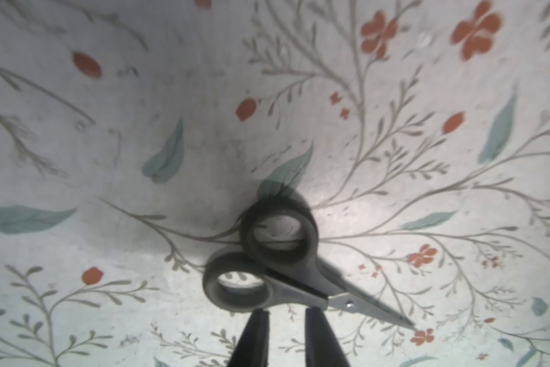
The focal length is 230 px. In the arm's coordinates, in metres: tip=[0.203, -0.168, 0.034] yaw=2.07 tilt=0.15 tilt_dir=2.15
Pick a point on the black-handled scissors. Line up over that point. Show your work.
Black-handled scissors: pixel (299, 280)
Where the gripper would land: (278, 281)
Offset right in the image ≈ 0.010 m
Offset up in the image ≈ -0.002 m
Image right, in the arm's axes = (cos(yaw), sin(yaw)) = (cos(2.07), sin(2.07)) = (-0.479, 0.878)
Image up, in the arm's axes = (-sin(yaw), cos(yaw)) = (-0.878, -0.479)
Move = offset right * image right + offset up * image up = 0.010 * (-0.479, 0.878) + (-0.002) * (-0.878, -0.479) = (-0.003, 0.010) m
Goal = tip + move = (0.203, -0.168) + (-0.003, 0.010) = (0.200, -0.158) m
Distance to move = sqrt((-0.003)^2 + 0.010^2) = 0.010 m
Lined up before the move (within 0.02 m)? 0.010 < 0.02, so yes
